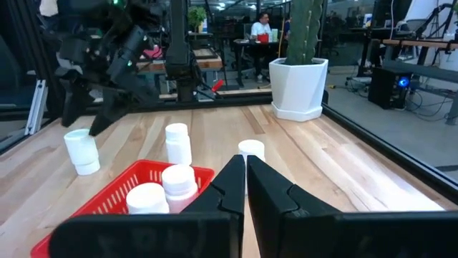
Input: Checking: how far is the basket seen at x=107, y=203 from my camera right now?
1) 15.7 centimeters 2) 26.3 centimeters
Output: 2)
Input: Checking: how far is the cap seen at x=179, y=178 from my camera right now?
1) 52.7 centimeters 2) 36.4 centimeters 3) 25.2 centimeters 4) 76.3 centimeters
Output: 3)
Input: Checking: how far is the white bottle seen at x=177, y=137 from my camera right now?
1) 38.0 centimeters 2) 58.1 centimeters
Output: 1)
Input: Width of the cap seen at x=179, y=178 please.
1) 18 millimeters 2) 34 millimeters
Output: 2)
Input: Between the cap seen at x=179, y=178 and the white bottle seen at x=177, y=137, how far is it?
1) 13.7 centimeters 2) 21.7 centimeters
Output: 1)
